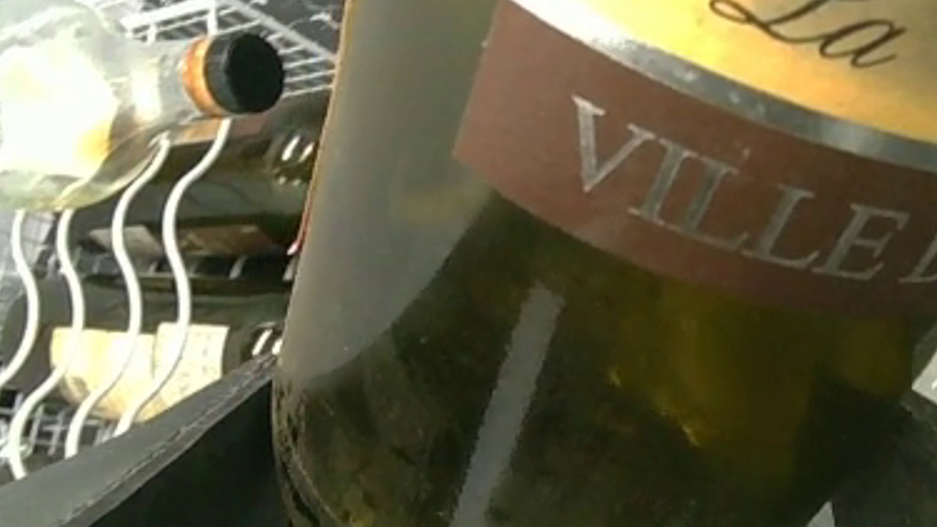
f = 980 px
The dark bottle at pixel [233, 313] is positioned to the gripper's left.
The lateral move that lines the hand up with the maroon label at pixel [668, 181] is 0.9 centimeters right.
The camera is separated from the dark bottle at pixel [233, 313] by 42.7 centimeters.
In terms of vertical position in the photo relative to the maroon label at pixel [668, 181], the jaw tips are further down.
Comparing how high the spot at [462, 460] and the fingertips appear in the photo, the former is lower.
